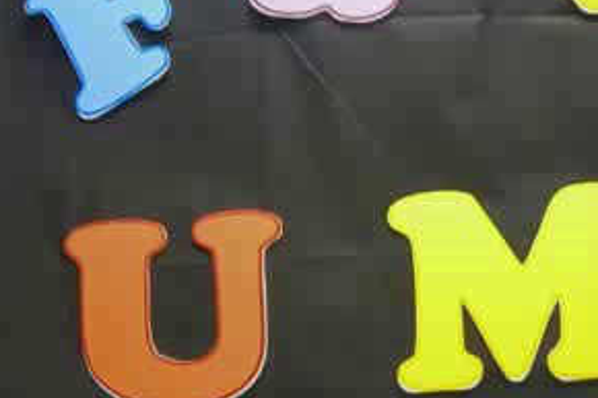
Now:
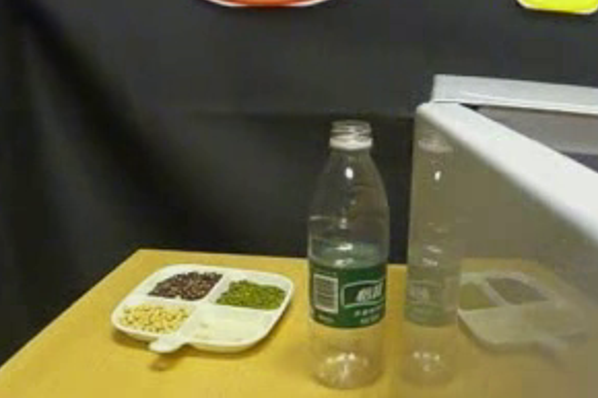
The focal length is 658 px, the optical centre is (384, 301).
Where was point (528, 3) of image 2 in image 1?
[412, 387]
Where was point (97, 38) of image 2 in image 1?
out of view
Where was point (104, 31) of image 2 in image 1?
out of view
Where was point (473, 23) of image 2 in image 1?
out of view
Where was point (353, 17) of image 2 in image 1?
out of view
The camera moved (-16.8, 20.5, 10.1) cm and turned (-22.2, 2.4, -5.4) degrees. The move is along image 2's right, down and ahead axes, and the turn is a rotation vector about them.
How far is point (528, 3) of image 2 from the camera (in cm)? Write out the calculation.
Match in image 1: (412, 387)
Lens distortion: too large to triangulate
Depth ~ 71.1 cm
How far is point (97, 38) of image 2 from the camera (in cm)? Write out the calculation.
Match in image 1: out of view, so can't triangulate
Depth ~ 68.4 cm
